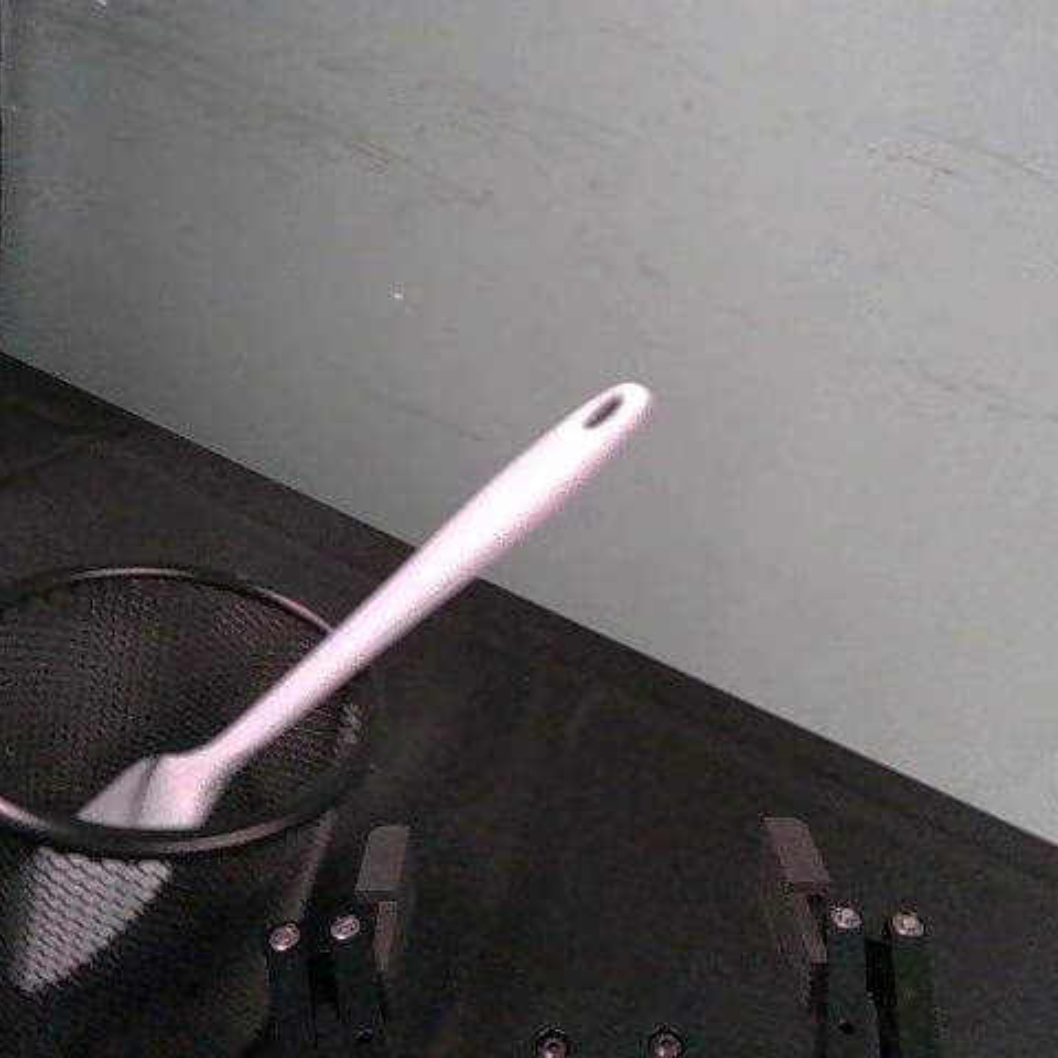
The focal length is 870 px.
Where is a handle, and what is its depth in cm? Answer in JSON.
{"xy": [565, 457], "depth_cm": 19.2}
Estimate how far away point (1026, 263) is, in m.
0.586
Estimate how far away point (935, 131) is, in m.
0.575
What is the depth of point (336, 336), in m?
0.762
